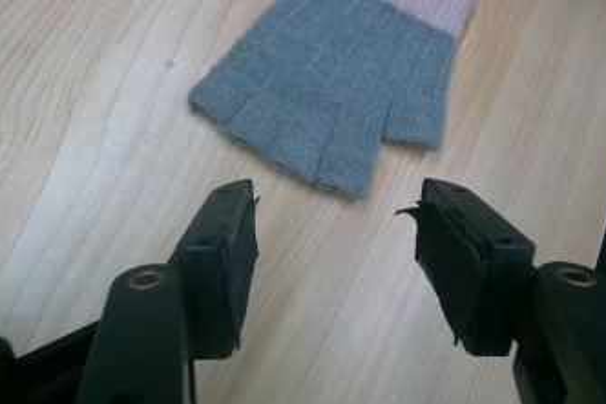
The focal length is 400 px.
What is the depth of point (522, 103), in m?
0.219
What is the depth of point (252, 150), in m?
0.184
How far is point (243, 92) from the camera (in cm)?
18.9
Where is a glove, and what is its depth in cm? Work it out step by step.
Location: (323, 86)
Opposite edges: (190, 98), (444, 98)
Apparent span = 444 - 190 = 254 px
Real span: about 12.9 cm
Distance from the camera = focal length * real span / apparent span = 400 * 12.9 / 254 = 20.3 cm
